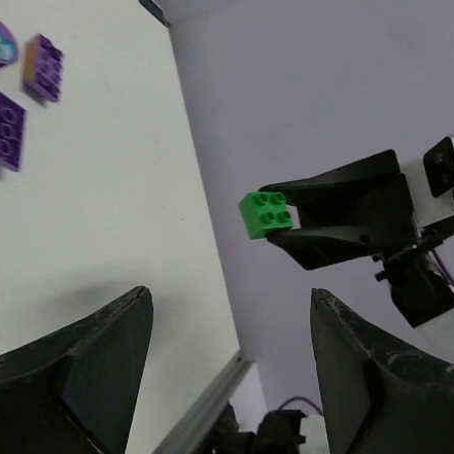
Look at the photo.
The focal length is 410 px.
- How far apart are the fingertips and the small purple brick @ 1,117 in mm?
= 305
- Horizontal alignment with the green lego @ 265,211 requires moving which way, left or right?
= right
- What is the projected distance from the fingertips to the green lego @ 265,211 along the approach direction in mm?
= 138
